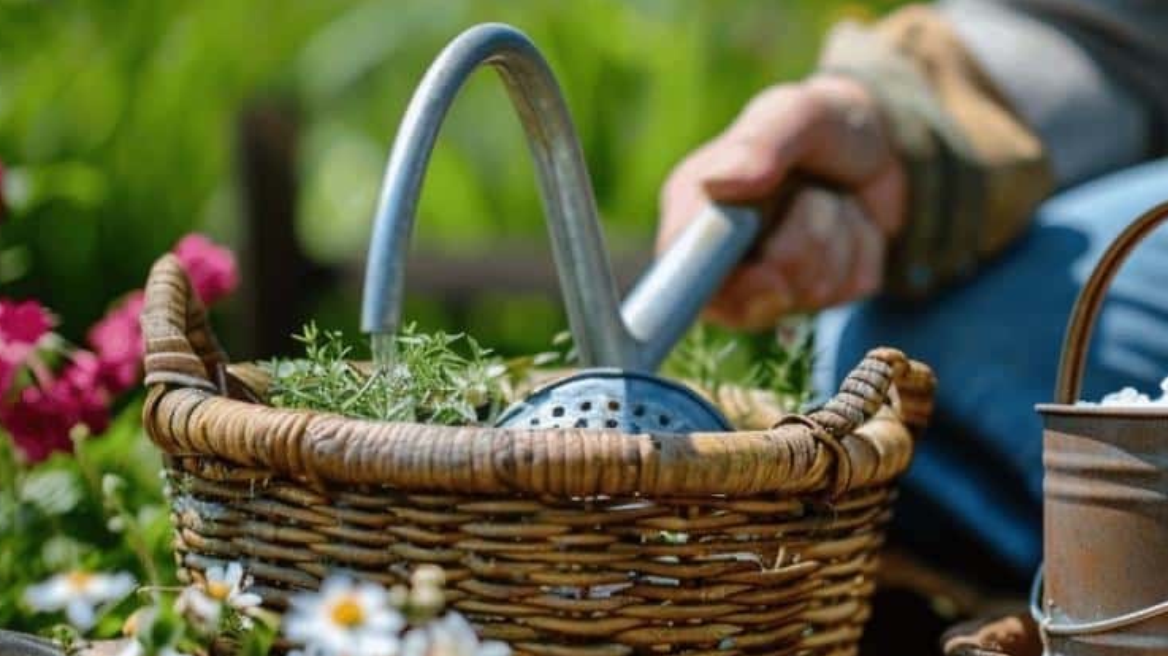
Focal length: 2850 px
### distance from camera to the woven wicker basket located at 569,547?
109.7 centimeters.

